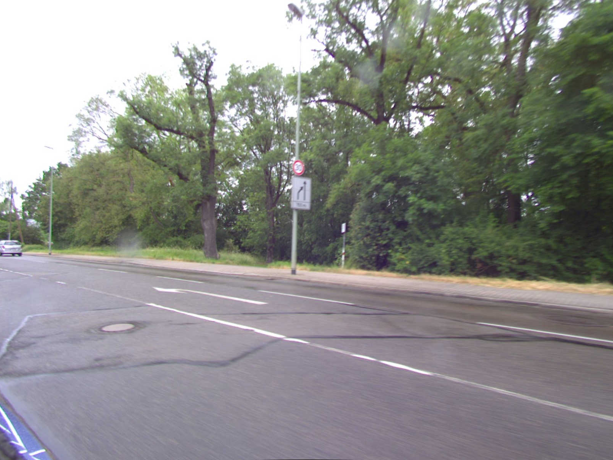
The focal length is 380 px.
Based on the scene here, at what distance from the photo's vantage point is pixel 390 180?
17170mm

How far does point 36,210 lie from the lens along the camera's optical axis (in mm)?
57694

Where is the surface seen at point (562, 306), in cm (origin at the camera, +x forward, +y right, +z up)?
(857, 577, -168)

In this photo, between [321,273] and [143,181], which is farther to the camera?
[143,181]

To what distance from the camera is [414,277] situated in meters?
13.5

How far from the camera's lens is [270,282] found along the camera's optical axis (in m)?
12.8

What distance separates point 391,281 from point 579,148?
21.1ft

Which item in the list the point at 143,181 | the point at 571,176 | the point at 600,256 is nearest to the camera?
the point at 571,176

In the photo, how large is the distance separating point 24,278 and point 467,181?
54.7 ft

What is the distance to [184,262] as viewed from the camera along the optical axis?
74.4ft

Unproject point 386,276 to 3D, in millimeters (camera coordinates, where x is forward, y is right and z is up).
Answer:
(14018, 2942, -1654)

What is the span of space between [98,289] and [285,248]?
48048 millimetres

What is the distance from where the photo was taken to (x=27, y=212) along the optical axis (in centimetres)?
6228

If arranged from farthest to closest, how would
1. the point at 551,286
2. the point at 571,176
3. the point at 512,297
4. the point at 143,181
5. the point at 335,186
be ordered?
the point at 143,181 → the point at 335,186 → the point at 571,176 → the point at 551,286 → the point at 512,297

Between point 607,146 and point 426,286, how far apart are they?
5790 mm

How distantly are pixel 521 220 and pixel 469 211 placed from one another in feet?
6.38

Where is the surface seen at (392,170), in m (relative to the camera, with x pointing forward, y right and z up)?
(15.54, 3.50, 2.35)

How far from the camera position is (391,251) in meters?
16.3

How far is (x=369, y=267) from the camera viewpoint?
17.4 m

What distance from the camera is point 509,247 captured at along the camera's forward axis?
13257 mm

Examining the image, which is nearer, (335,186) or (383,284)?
(383,284)

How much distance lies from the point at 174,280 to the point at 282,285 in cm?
363

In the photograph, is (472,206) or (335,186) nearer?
(472,206)
